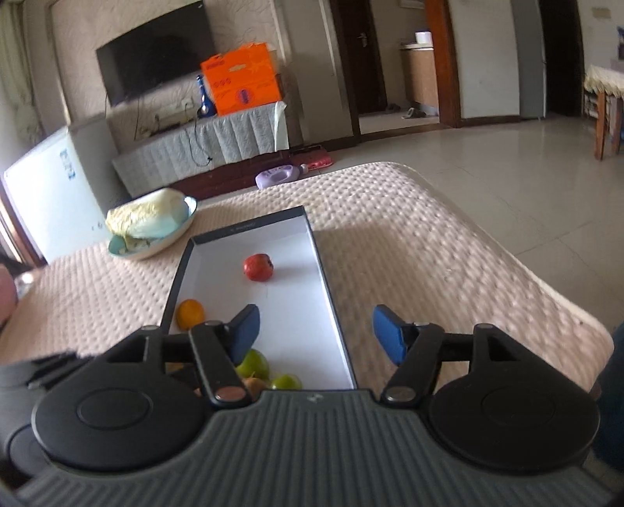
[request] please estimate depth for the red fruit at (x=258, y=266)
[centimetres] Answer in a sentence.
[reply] The red fruit at (x=258, y=266) lies at roughly 33 cm from the camera.
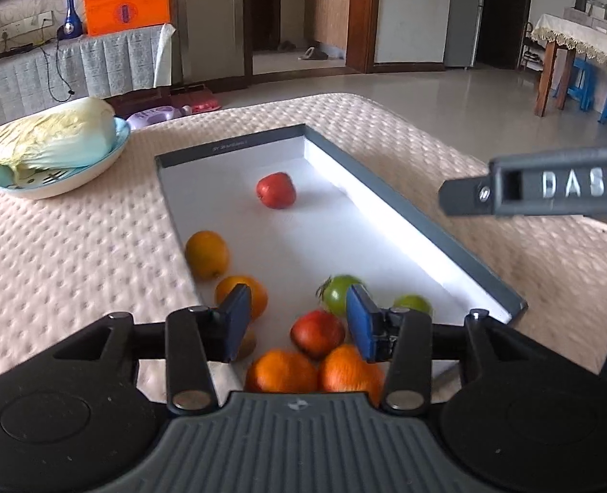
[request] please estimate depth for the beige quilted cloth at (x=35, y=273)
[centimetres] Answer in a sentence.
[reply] The beige quilted cloth at (x=35, y=273) lies at roughly 26 cm from the camera.
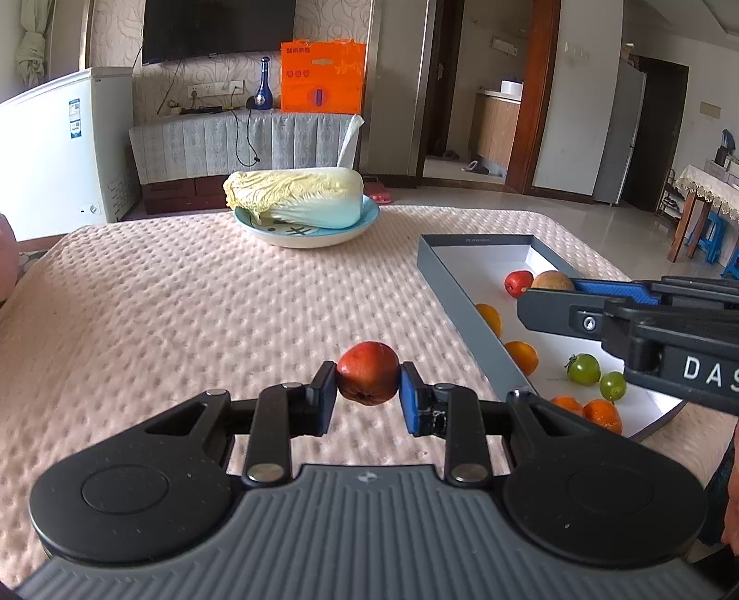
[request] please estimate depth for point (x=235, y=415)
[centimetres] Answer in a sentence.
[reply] Point (x=235, y=415) lies at roughly 9 cm from the camera.
